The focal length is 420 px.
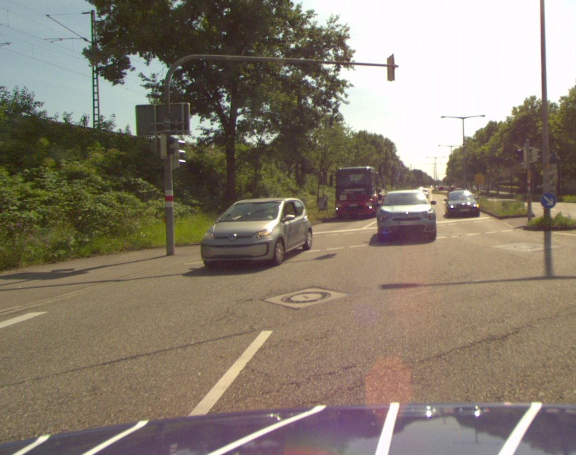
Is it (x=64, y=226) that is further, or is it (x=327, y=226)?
(x=327, y=226)

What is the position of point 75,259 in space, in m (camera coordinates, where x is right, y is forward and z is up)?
(-5.24, 13.07, -0.76)

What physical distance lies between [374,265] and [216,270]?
3219 mm

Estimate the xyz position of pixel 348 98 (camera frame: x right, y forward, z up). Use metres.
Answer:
(4.91, 31.52, 9.91)

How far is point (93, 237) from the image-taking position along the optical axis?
1397cm

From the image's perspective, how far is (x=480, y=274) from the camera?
292 inches

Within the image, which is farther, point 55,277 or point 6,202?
point 6,202

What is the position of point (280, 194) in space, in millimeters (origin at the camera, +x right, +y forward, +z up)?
(-39, 36481, 2850)

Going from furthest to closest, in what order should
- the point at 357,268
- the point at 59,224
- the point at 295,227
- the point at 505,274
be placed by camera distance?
1. the point at 59,224
2. the point at 295,227
3. the point at 357,268
4. the point at 505,274

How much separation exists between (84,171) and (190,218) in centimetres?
424

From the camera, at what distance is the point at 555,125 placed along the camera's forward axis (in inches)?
1764

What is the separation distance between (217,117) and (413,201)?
21370 mm

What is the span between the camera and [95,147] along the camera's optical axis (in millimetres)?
18242

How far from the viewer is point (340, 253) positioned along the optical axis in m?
11.5

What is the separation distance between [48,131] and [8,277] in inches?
441

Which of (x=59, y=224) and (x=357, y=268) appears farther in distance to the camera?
(x=59, y=224)

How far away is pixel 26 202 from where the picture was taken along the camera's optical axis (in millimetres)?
12880

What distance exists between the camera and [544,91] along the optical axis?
12.3 meters

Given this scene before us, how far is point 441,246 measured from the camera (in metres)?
11.5

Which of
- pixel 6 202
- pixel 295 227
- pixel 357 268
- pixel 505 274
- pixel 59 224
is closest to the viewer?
pixel 505 274

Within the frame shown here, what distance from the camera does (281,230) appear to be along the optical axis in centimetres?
971

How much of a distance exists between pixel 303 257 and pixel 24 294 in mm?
5425

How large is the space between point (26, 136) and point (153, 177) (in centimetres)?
478
